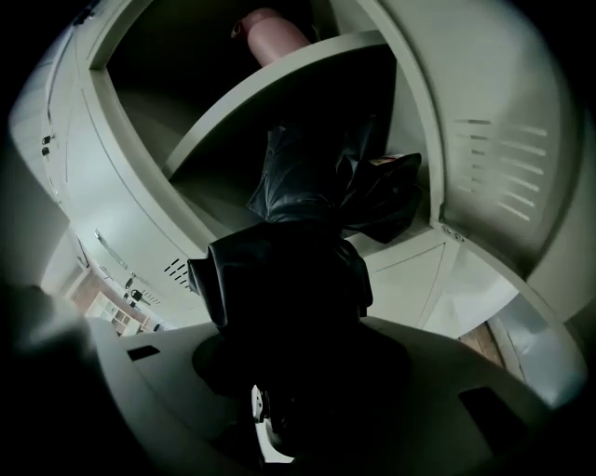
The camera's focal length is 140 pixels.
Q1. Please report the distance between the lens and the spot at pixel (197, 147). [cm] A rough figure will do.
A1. 12 centimeters

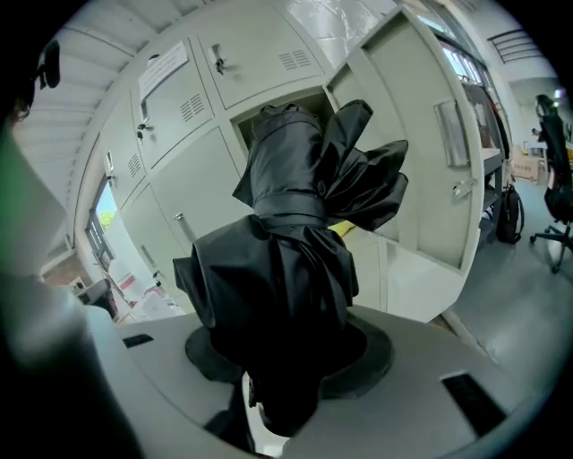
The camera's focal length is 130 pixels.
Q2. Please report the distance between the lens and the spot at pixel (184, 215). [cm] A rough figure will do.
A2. 38 centimeters

